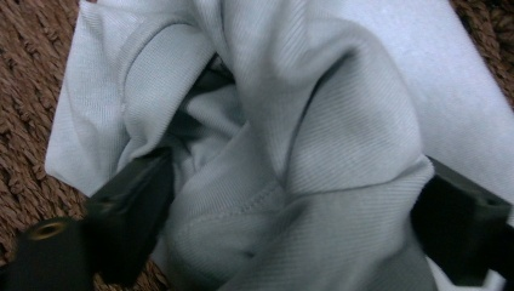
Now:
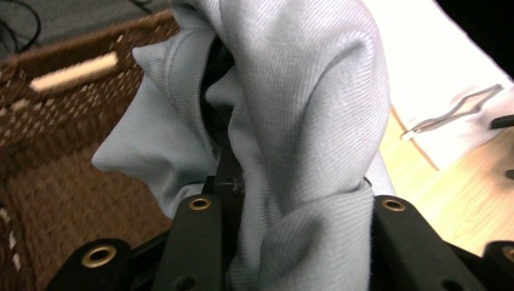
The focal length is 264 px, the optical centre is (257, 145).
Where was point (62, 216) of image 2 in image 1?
[2, 110]
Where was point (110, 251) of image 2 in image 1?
on the gripper
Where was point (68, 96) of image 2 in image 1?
out of view
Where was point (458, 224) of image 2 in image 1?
out of view
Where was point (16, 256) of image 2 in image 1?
out of view
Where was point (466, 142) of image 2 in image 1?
out of view
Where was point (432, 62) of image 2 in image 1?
out of view
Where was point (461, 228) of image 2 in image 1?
out of view
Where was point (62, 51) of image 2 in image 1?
out of view
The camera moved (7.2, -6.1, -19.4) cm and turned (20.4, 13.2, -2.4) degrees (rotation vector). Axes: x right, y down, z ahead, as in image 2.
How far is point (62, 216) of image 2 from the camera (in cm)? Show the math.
Same point in image 1: (2, 110)
Lens distortion: small
Corrected for the turn = (2, 110) rotated by (-20.4, -13.2, 2.4) degrees = (-156, 194)
Disparity in x = -156 - 62 = -218 px
Pixels from centre = -156 - 257 = -413 px
Depth = (focal length × move right - pixels from centre × move ahead) / disparity = (264 × 7.2 - (-413) × (-19.4)) / (-218) = (1900.8 - 8012.2) / (-218) = -6111.4 / (-218) = 28.0 cm
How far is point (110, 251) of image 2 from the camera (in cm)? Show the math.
Same point in image 1: it moves with the camera, so can't triangulate
Depth ≈ 6.0 cm
